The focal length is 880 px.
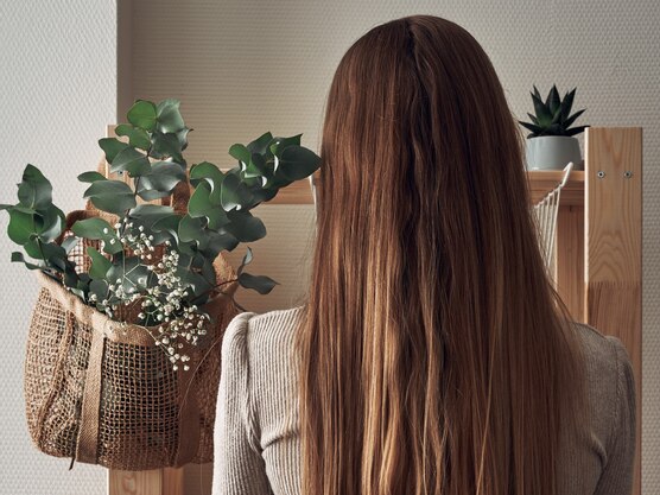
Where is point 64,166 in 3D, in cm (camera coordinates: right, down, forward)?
(-45, -14, 149)

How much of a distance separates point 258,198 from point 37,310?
1.15 feet

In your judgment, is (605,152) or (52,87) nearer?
(605,152)

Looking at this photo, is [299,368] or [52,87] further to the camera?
[52,87]

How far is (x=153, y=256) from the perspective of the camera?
116cm

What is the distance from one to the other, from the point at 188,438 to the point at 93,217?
0.32 meters

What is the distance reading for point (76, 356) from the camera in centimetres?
115

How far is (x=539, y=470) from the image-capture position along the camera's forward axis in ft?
2.74

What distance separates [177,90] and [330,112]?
0.91 m

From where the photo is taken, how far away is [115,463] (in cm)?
116

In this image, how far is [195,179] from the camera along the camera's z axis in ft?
3.71

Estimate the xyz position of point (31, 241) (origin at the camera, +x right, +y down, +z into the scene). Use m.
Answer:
(-0.38, -0.01, 1.12)

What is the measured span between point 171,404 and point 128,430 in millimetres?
63

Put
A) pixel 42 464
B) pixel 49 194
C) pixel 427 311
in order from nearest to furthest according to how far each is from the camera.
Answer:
pixel 427 311 < pixel 49 194 < pixel 42 464

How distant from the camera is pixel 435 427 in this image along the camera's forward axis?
2.64 feet

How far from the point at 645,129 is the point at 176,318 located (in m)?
1.06

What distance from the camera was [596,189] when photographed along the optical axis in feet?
4.07

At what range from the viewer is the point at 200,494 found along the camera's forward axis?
1.72m

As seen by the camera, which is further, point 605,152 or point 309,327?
point 605,152

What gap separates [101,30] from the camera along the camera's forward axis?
1496 millimetres

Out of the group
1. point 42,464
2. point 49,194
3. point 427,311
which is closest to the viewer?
point 427,311

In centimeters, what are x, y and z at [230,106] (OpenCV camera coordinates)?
(-20, -28, 174)

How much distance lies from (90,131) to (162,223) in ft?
1.51
